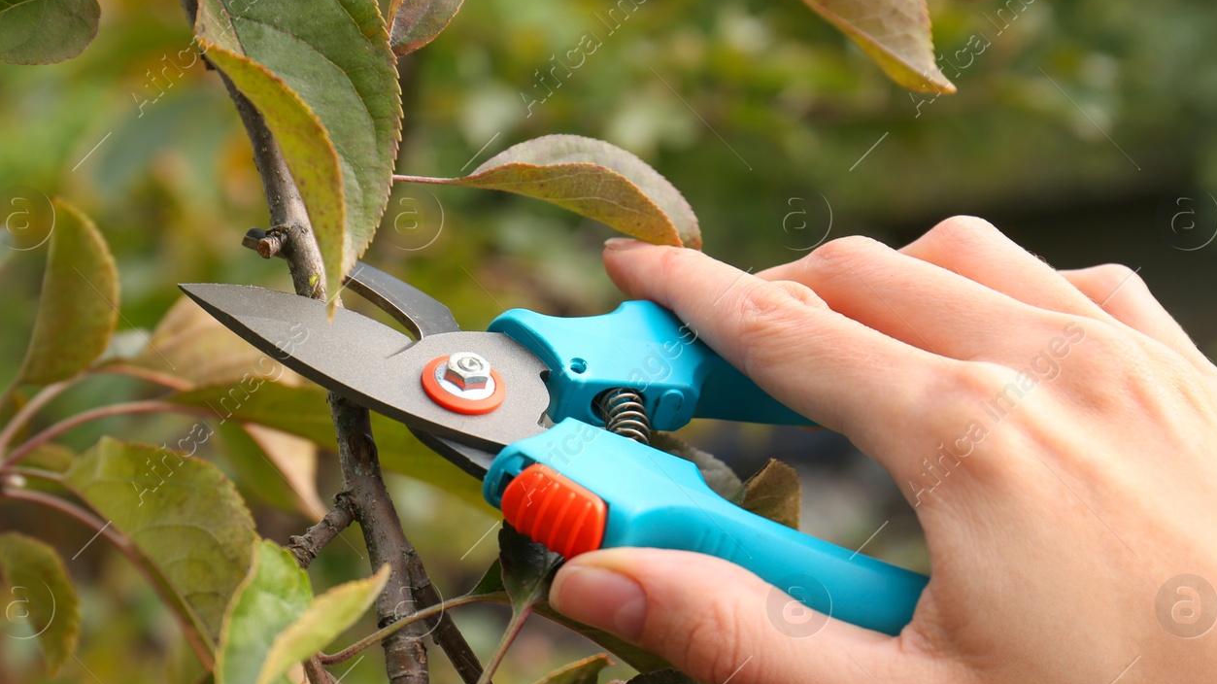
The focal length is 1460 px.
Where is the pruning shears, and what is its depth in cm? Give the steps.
Position in the image: (566, 426)
Endpoints: (193, 283), (921, 588)
Apparent size = sqrt((921 - 193)^2 + (588 - 283)^2) = 789 px
Physical size ≈ 16.1 cm
Distance = focal length * physical size / apparent size = 1460 * 16.1 / 789 = 29.8 cm
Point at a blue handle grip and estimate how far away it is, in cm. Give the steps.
Position in the image: (714, 529)
Endpoints: (519, 441), (910, 616)
Apparent size = sqrt((910 - 519)^2 + (616 - 441)^2) = 428 px
Physical size ≈ 8.3 cm
Distance = focal length * physical size / apparent size = 1460 * 8.3 / 428 = 28.3 cm
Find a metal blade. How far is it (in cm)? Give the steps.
Position in the image: (385, 363)
Endpoints: (180, 286), (543, 426)
Apparent size = sqrt((543 - 180)^2 + (426 - 286)^2) = 389 px
Physical size ≈ 7.9 cm
Distance = focal length * physical size / apparent size = 1460 * 7.9 / 389 = 29.7 cm
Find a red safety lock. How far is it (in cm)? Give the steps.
Position in the image: (555, 510)
Endpoints: (509, 484), (602, 539)
Apparent size = sqrt((602 - 509)^2 + (539 - 484)^2) = 108 px
Physical size ≈ 2.0 cm
Distance = focal length * physical size / apparent size = 1460 * 2.0 / 108 = 27.0 cm
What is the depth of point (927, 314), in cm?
31.4
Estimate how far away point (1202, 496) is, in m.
0.29
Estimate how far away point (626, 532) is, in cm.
27.6
